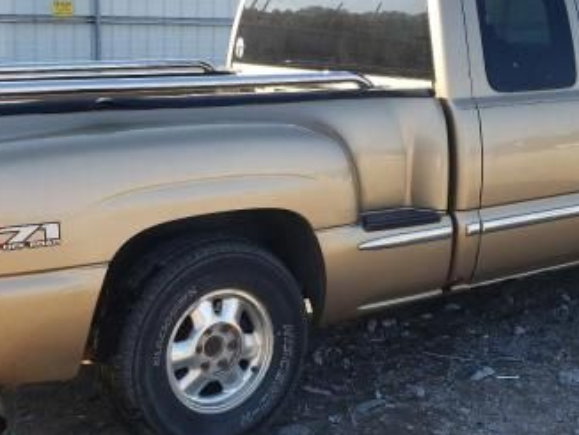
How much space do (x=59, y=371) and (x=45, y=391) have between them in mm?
1020

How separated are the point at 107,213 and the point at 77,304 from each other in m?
0.32

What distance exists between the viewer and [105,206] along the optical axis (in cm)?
313

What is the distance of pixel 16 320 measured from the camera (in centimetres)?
305

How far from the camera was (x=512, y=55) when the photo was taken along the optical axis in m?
4.34

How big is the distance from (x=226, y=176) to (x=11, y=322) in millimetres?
898

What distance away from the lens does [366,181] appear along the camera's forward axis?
12.6ft

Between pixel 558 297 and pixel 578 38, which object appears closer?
pixel 578 38

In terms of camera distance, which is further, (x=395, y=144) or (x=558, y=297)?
(x=558, y=297)

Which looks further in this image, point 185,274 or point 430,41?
point 430,41

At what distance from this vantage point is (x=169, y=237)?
349 centimetres

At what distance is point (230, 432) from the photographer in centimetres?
365

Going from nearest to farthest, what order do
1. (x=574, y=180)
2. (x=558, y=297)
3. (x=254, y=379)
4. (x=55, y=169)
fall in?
(x=55, y=169)
(x=254, y=379)
(x=574, y=180)
(x=558, y=297)

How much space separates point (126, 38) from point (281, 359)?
12782mm

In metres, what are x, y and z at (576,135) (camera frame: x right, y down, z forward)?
(1.36, -0.39, 4.48)

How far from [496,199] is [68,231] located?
2022 millimetres

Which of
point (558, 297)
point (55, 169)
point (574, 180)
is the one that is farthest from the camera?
point (558, 297)

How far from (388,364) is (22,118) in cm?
226

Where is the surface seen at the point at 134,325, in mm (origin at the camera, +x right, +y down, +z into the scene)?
(-543, 379, 3311)

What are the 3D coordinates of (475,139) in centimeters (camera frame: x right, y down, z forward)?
(80, -34, 409)

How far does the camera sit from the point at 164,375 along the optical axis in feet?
11.3

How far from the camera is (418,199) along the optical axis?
159 inches

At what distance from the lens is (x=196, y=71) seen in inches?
208
